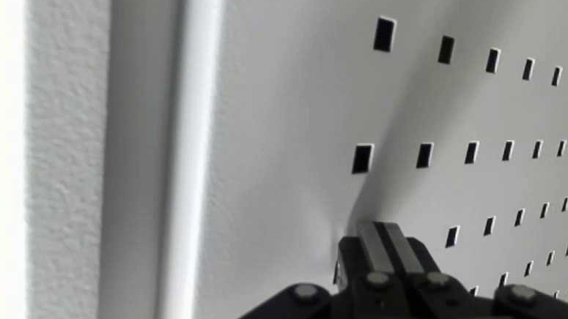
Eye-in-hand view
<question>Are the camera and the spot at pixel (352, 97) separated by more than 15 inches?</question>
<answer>nope</answer>
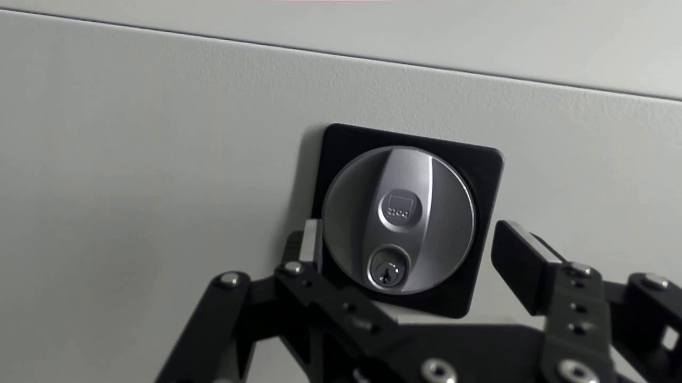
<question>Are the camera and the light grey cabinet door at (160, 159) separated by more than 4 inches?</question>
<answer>yep</answer>
